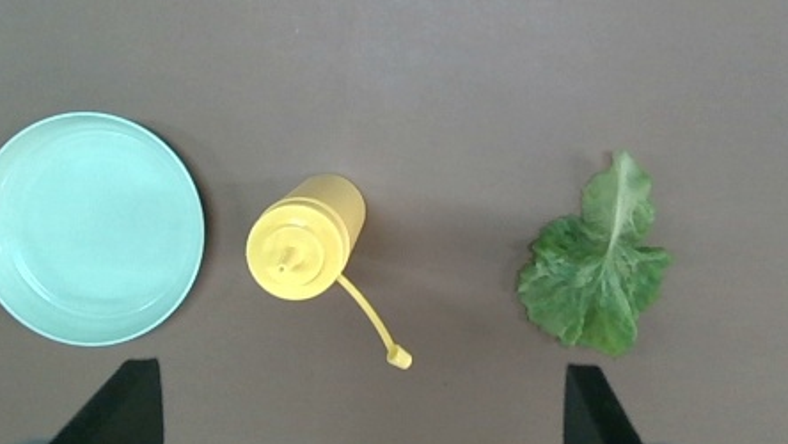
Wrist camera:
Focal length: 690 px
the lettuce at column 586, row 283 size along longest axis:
0.160m
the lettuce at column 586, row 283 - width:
0.106m
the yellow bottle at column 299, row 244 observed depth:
0.425m
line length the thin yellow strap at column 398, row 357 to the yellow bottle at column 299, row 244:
0.143m
